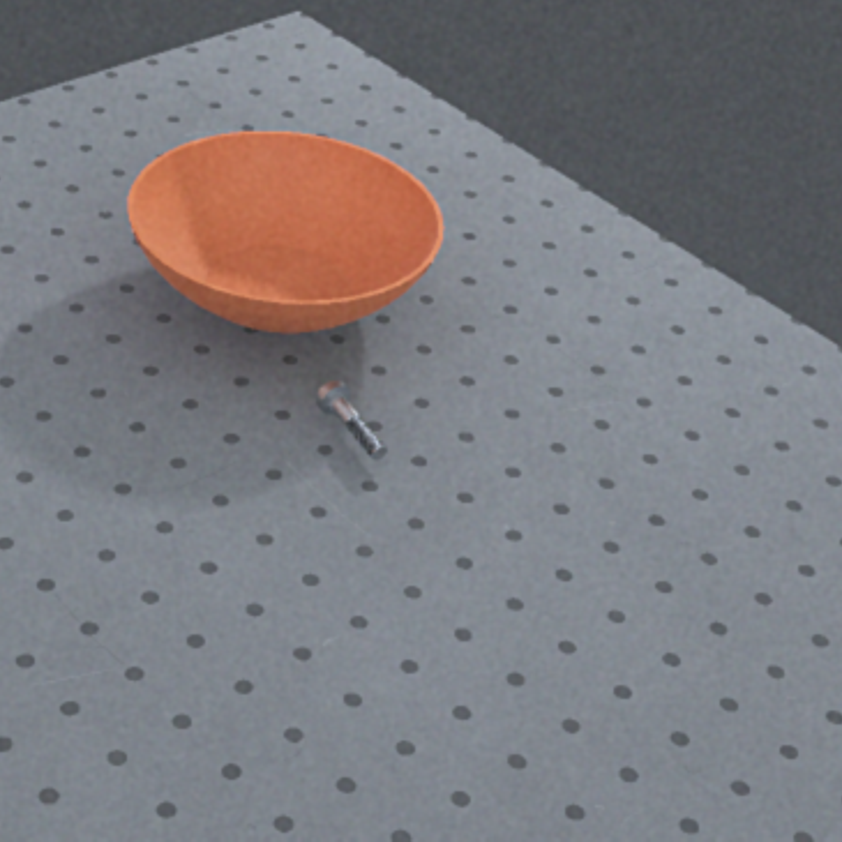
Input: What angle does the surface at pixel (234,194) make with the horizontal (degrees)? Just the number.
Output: 46
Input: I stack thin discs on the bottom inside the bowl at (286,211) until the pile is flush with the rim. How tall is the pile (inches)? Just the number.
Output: 1.0
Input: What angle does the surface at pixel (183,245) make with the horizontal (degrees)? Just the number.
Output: 41
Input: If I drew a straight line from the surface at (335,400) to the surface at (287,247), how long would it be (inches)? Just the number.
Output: 3.2
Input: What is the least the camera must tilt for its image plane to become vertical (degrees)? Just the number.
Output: 38
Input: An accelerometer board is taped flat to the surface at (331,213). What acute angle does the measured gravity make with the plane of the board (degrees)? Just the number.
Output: 47
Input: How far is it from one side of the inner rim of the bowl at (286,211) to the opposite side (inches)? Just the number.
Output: 3.5
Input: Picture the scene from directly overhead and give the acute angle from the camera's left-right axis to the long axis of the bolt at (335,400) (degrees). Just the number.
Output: 59
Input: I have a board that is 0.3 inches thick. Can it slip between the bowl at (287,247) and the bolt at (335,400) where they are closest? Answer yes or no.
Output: Yes
